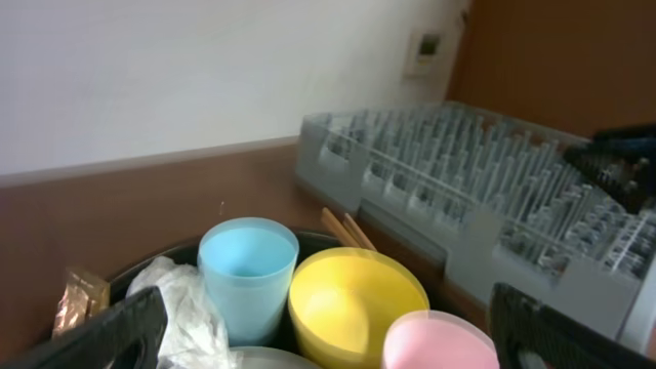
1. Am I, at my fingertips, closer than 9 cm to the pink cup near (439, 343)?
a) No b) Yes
a) No
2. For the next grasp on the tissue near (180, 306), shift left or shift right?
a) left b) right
a) left
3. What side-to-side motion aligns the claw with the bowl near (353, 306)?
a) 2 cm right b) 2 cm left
a) 2 cm right
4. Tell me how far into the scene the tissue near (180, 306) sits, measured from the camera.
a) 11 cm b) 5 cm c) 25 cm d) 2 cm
c) 25 cm
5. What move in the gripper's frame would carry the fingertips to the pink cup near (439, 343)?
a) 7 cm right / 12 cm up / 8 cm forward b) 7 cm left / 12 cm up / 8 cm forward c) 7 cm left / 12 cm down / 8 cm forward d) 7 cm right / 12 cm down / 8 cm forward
d) 7 cm right / 12 cm down / 8 cm forward
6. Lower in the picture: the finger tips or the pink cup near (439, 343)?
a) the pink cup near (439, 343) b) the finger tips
a) the pink cup near (439, 343)
